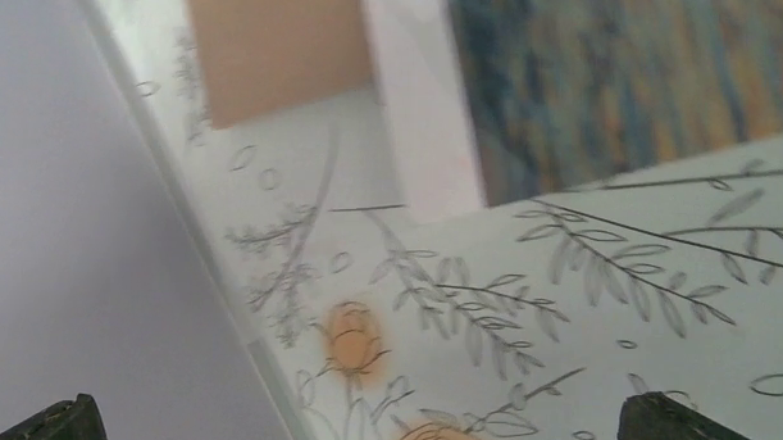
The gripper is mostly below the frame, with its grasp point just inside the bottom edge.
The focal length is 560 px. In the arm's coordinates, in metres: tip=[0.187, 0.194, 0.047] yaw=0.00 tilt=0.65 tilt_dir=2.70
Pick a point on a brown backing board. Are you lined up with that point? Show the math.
Brown backing board: at (271, 21)
Where the gripper would land if lowered vertically: (459, 352)
Error right in the image ~ -0.048 m
Error up in the image ~ 0.078 m
Image right, in the arm's axes = (cos(yaw), sin(yaw)) = (cos(0.00), sin(0.00)) = (1.000, 0.000)
Image up, in the arm's axes = (-sin(yaw), cos(yaw)) = (0.000, 1.000)
Move = error right * image right + error up * image up = -0.048 * (1.000, 0.000) + 0.078 * (0.000, 1.000) = (-0.048, 0.078) m
Target = tip + move = (0.187, 0.194) + (-0.048, 0.078) = (0.139, 0.272) m
Distance to move = sqrt((-0.048)**2 + 0.078**2) = 0.092 m
Lined up (within 0.02 m)? 0.092 >= 0.02, so no
